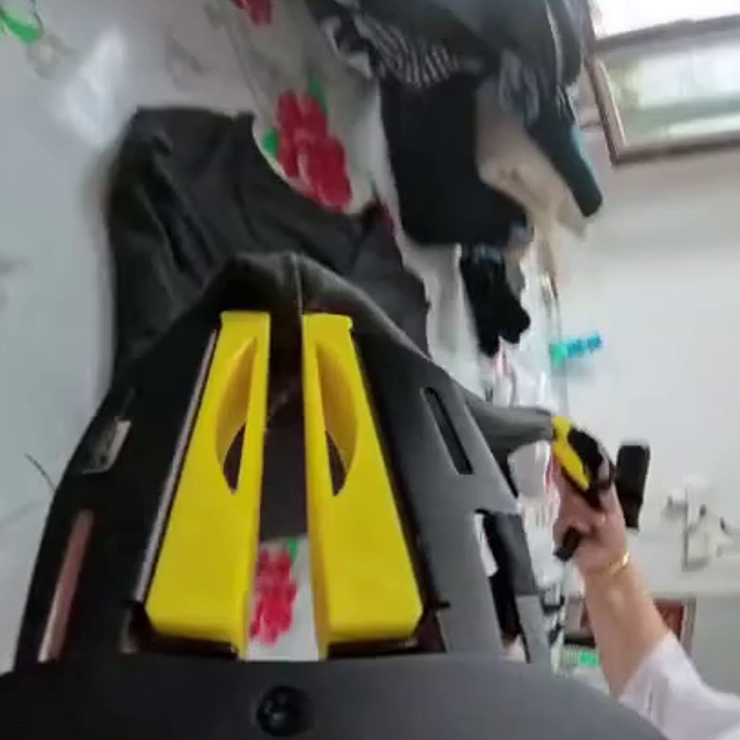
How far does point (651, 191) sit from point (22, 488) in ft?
8.75

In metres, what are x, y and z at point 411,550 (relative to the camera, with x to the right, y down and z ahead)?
(0.007, 0.027, 0.075)

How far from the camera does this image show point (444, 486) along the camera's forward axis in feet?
0.28

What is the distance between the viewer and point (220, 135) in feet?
1.12

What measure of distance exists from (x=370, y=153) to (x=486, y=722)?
64.1cm

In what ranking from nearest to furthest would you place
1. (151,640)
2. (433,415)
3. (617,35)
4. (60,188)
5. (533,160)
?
(151,640) → (433,415) → (60,188) → (533,160) → (617,35)

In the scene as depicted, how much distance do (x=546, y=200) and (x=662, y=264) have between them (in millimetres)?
1762

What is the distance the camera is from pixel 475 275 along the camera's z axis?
0.97 meters

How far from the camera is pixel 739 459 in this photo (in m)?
1.88

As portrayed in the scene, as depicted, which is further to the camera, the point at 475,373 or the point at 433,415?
the point at 475,373

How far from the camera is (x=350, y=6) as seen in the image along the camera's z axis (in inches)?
19.75

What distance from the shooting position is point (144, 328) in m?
0.28

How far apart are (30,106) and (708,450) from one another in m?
2.45

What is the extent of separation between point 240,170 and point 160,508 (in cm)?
35.3

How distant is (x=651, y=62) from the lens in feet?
6.45

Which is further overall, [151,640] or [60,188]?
[60,188]

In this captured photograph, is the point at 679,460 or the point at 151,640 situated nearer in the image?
the point at 151,640

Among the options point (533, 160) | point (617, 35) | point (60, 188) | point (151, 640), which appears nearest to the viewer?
point (151, 640)

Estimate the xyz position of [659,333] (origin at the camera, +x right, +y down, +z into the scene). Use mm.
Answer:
(1317, -135, 2141)

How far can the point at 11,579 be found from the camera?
0.20 metres

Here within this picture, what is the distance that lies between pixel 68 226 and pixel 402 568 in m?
0.26

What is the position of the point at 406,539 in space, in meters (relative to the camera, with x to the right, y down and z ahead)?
(0.006, 0.026, 0.077)

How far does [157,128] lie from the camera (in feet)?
0.94
